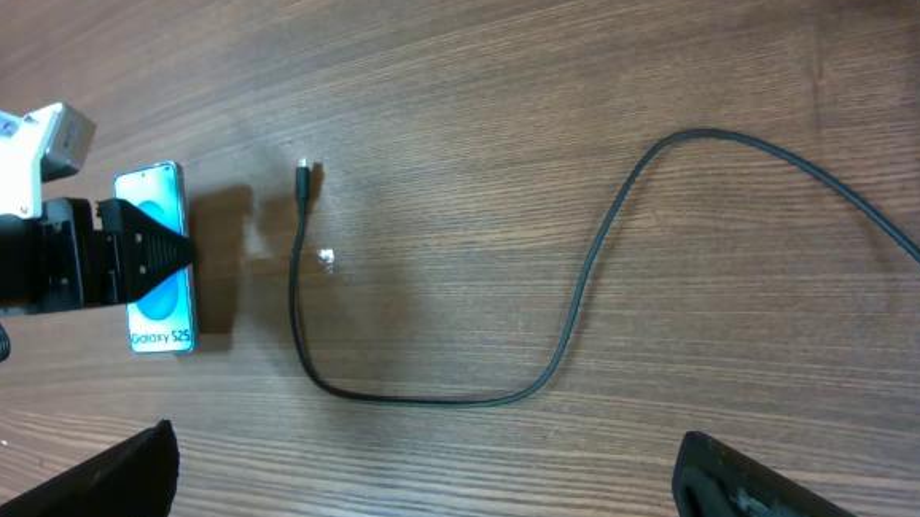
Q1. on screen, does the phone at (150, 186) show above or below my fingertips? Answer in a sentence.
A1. In the shot, the phone at (150, 186) is above the fingertips.

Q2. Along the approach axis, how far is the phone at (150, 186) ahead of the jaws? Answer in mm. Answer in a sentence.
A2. Measured along the approach axis, the fingertips are short of the phone at (150, 186) by 310 millimeters.

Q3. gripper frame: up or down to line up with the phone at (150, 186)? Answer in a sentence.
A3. In the end effector's frame, pointing straight at the phone at (150, 186) requires the gripper to move down.

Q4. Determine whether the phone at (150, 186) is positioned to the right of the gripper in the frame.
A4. Nope.

